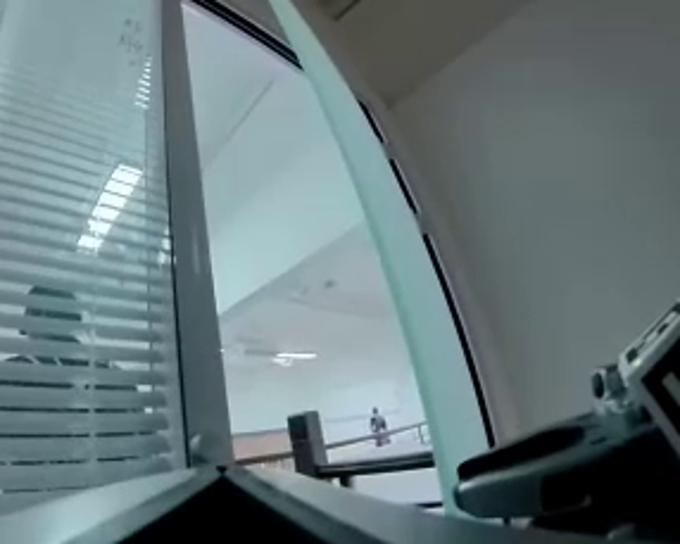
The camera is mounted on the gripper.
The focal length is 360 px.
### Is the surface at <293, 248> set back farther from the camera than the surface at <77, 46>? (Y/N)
Y

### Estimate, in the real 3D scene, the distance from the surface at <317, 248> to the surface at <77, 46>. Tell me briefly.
Close to 183.4 cm.

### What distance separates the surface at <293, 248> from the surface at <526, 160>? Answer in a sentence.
They're about 140.9 cm apart.

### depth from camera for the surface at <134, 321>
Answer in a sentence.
The surface at <134, 321> sits about 31.4 cm away.

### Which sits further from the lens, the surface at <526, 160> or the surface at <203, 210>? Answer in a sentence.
The more distant is the surface at <526, 160>.

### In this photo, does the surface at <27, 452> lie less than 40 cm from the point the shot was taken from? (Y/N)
Y

